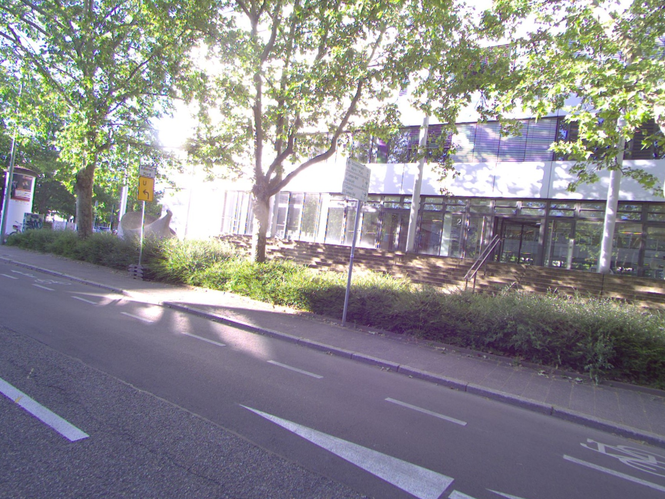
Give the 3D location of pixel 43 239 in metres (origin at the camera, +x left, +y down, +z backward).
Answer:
(12.61, -0.41, -18.34)

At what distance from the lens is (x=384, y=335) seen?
8.73m

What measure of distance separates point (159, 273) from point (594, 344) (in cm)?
1185

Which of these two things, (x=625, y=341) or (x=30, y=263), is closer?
(x=625, y=341)

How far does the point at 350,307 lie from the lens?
9533 mm

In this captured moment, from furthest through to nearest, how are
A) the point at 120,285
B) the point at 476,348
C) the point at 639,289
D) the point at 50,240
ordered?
the point at 50,240
the point at 639,289
the point at 120,285
the point at 476,348

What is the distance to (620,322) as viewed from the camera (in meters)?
6.73

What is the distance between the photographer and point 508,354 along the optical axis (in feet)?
25.0

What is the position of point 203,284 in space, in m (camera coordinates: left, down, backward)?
(3.77, 0.99, -12.16)

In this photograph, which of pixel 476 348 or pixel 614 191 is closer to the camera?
pixel 476 348

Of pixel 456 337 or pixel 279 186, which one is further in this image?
pixel 279 186

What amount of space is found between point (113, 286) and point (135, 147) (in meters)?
9.18

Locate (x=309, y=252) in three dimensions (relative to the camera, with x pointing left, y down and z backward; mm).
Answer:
(1088, 153, -19893)

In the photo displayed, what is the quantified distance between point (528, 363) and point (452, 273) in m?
8.54

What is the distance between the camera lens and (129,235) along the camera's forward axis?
1569 cm

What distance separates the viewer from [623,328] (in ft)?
21.9

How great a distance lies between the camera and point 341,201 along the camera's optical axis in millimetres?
26517

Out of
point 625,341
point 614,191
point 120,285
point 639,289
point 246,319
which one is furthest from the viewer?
point 614,191

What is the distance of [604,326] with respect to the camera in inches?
265

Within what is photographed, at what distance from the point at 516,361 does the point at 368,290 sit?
368cm

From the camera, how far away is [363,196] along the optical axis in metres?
9.27

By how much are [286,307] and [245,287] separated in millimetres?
1467

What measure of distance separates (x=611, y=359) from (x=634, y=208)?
18.5 m
